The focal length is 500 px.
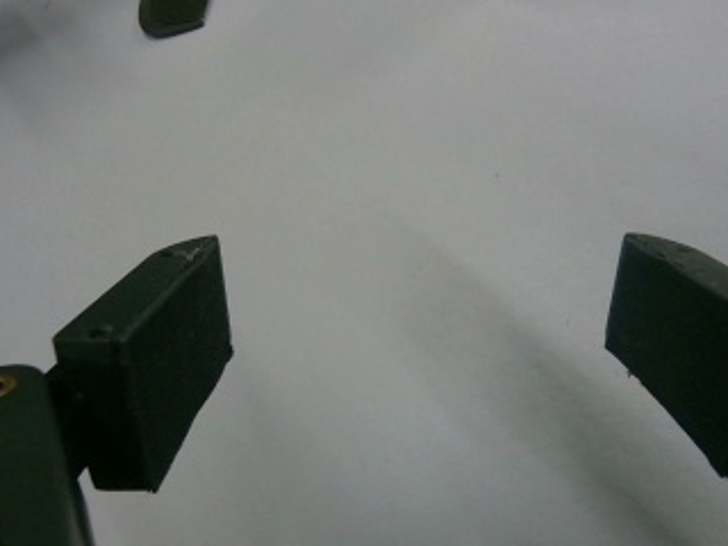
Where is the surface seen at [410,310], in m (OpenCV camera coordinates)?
(0.015, 0.012, 0.156)

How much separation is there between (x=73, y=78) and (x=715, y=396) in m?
0.359

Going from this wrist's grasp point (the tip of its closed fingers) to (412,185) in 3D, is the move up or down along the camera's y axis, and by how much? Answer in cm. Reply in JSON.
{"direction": "up", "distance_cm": 3.8}

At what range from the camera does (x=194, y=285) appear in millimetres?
86

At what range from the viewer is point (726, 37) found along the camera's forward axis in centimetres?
16.4

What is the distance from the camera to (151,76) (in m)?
0.280

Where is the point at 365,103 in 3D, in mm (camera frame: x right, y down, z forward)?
(1, -72, 210)

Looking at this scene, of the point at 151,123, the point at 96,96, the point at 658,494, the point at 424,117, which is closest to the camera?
the point at 658,494

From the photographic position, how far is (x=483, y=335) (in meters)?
0.144

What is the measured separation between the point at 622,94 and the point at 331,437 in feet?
0.494

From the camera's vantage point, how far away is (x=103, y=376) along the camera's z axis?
6.7 cm

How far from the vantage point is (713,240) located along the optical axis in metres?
0.134

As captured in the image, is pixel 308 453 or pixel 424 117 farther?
pixel 424 117

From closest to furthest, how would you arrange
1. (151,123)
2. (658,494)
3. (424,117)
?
(658,494), (424,117), (151,123)

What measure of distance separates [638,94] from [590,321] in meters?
0.087

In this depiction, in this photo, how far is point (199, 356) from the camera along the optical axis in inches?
3.44

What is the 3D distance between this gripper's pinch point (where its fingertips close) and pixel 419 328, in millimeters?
42

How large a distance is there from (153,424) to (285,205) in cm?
13.4

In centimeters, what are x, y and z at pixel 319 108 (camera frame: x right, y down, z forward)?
(-1.9, -7.3, 21.9)

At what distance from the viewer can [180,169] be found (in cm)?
23.1

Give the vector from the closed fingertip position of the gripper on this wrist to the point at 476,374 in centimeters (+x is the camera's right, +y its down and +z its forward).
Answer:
(1.9, 2.2, 2.7)

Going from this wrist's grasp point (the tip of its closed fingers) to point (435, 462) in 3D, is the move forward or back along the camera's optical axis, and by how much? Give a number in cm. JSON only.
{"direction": "forward", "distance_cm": 1.9}

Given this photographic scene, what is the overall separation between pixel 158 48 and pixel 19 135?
0.097 metres

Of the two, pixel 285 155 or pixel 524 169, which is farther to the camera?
pixel 285 155

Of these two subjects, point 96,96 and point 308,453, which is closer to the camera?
point 308,453

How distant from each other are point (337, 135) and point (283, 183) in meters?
0.030

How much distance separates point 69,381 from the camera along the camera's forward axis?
2.69 inches
